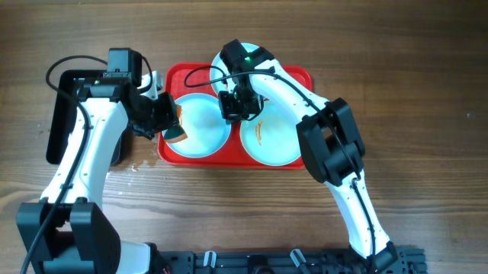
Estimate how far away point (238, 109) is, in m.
0.840
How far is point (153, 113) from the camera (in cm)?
68.2
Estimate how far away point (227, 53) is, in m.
0.783
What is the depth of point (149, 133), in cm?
73.2
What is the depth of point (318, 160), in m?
0.564
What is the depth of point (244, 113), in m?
0.850
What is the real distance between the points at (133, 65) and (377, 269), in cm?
60.8
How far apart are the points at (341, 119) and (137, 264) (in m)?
0.441
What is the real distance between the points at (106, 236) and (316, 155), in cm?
32.8
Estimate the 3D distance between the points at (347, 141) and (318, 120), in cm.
5.9
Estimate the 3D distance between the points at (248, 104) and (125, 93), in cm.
33.6
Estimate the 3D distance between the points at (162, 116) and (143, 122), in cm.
4.5
